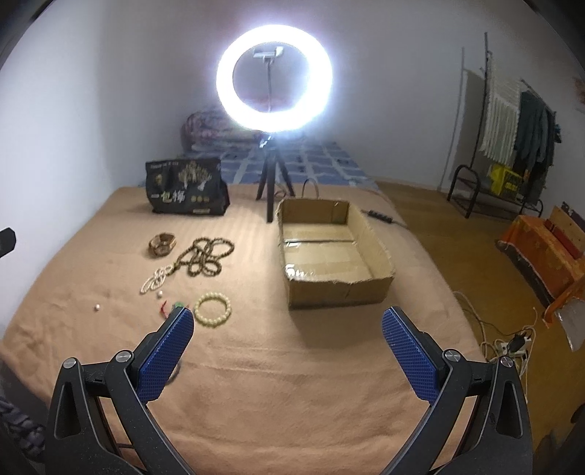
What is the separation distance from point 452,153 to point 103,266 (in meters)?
2.485

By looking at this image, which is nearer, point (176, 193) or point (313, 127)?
point (176, 193)

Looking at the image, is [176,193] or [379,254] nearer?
[379,254]

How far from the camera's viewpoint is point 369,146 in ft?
5.400

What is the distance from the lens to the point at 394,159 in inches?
66.90

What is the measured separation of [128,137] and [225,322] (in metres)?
0.850

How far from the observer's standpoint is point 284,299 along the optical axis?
34.5 centimetres

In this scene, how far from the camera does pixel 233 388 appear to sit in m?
0.224

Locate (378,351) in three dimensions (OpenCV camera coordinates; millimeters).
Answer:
(127, 151, 268)

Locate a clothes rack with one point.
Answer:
(512, 121)

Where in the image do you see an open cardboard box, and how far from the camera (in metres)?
(331, 251), 0.439 metres

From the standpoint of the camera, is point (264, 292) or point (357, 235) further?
point (357, 235)

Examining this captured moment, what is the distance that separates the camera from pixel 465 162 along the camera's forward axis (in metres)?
1.615

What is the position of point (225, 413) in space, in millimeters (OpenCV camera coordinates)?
(-72, 195, 196)

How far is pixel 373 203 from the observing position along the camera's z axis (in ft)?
2.168

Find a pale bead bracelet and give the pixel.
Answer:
[213,310]

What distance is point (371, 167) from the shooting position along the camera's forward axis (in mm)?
1754

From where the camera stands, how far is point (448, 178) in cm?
174.2

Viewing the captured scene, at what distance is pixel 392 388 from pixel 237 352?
0.209 m

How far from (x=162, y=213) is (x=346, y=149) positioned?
1535mm
